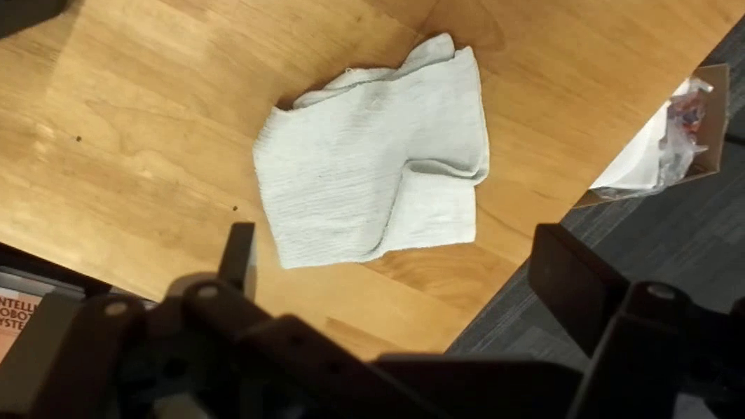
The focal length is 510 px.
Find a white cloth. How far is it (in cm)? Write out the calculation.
Position in the image: (372, 157)
Edges: (257, 175), (485, 132)
Size in pixels = √((485 − 257)² + (175 − 132)²) = 232 px
Actual size ≈ 20.7 cm
Distance = focal length × actual size / size in pixels = 510 × 20.7 / 232 = 45.5 cm
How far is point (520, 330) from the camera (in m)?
1.79
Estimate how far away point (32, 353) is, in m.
0.86
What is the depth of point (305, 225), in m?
0.50
